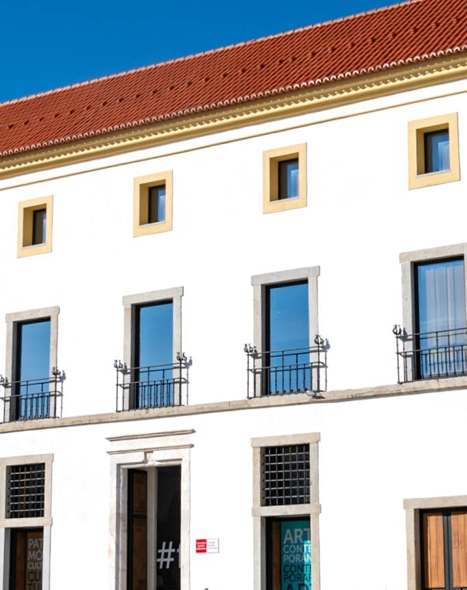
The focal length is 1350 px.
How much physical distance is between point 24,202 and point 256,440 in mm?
9778

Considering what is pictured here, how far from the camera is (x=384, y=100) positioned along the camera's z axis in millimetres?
31020

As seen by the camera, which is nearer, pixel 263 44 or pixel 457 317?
pixel 457 317

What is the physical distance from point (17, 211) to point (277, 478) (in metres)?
10.7

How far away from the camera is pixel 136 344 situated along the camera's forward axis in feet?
110

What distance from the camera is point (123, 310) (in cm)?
3359

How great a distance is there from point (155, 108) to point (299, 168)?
5.44 meters

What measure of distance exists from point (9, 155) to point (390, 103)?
10.8 m

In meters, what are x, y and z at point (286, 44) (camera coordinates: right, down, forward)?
(1.46, -6.98, 37.73)

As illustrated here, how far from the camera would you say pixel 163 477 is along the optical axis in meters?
34.3

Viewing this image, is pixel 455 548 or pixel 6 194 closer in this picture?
pixel 455 548

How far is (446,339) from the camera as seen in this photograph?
29338 millimetres

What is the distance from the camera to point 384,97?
31004mm

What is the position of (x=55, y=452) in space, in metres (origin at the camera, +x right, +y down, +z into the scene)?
(-4.50, 3.98, 33.90)

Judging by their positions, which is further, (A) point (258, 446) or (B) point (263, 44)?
(B) point (263, 44)

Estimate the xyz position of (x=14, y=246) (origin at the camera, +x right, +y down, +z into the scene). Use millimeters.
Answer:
(-5855, -1291, 35850)

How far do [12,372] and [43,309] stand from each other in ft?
6.20

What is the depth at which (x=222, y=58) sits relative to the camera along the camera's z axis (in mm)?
38661

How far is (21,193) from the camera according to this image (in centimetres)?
3608

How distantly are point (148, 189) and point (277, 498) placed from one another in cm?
870

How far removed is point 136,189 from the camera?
34162 mm
